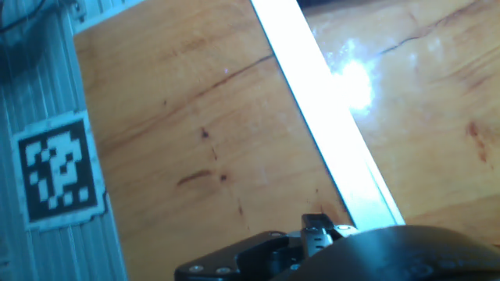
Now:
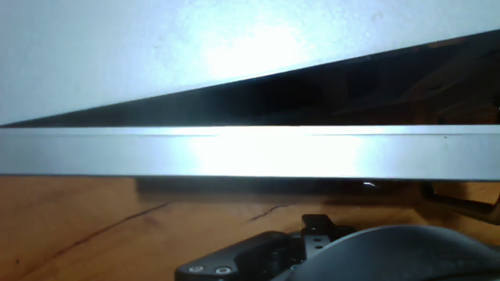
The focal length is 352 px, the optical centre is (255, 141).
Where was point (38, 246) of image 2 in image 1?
[181, 88]
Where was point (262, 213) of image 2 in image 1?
[391, 47]
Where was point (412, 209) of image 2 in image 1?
out of view
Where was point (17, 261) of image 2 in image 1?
[163, 102]
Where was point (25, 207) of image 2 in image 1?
[170, 56]
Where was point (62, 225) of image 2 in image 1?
[203, 70]
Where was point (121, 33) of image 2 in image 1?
out of view
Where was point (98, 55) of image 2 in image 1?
out of view
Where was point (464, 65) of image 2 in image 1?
out of view
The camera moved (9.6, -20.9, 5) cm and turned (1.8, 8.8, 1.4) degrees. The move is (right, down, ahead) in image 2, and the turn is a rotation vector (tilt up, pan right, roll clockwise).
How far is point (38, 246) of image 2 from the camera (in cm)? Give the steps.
Match in image 1: (181, 88)
Lens distortion: small
Without the rotation = (181, 88) rotated by (-1.8, -8.8, -1.4) degrees = (121, 100)
Parallax in y = 100 − 246 = -146 px
Pixels from centre = 100 − 141 = -41 px
Depth = (focal length × move down − pixels from centre × move ahead) / parallax = (352 × (-20.9) − (-41) × 5) / (-146) = (-7356.8 − (-205)) / (-146) = -7151.8 / (-146) = 49.0 cm
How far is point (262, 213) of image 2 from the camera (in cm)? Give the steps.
Match in image 1: (391, 47)
Lens distortion: small
Without the rotation = (391, 47) rotated by (-1.8, -8.8, -1.4) degrees = (329, 60)
Parallax in y = 60 − 213 = -153 px
Pixels from centre = 60 − 141 = -81 px
Depth = (focal length × move down − pixels from centre × move ahead) / parallax = (352 × (-20.9) − (-81) × 5) / (-153) = (-7356.8 − (-405)) / (-153) = -6951.8 / (-153) = 45.4 cm
